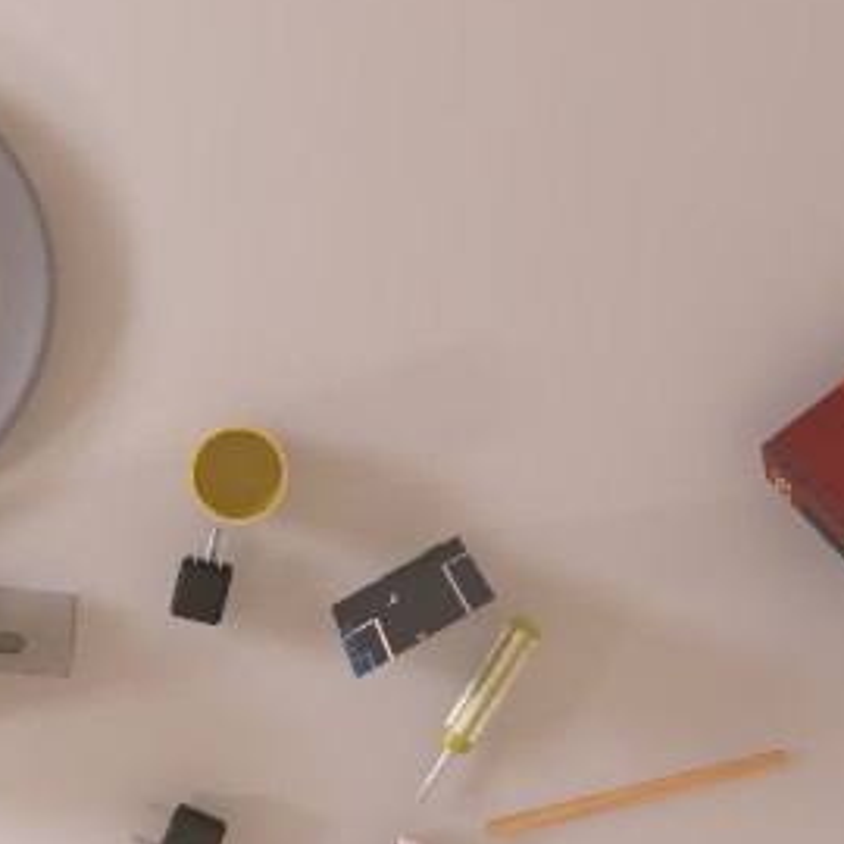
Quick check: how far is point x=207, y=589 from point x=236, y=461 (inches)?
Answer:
2.7 in.
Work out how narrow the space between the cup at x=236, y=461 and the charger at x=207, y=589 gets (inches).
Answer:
0.4 in.
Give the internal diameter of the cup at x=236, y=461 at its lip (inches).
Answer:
1.8 in.
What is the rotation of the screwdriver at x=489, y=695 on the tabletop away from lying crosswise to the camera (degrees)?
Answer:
58 deg.
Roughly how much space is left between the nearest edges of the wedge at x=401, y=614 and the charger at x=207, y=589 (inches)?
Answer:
2.2 in.
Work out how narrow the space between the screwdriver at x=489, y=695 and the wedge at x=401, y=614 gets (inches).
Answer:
1.1 in.
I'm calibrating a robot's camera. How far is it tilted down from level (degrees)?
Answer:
84 deg.
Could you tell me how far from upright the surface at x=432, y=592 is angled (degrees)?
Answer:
17 deg.
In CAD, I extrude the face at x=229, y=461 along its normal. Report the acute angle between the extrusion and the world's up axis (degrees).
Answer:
0 deg.
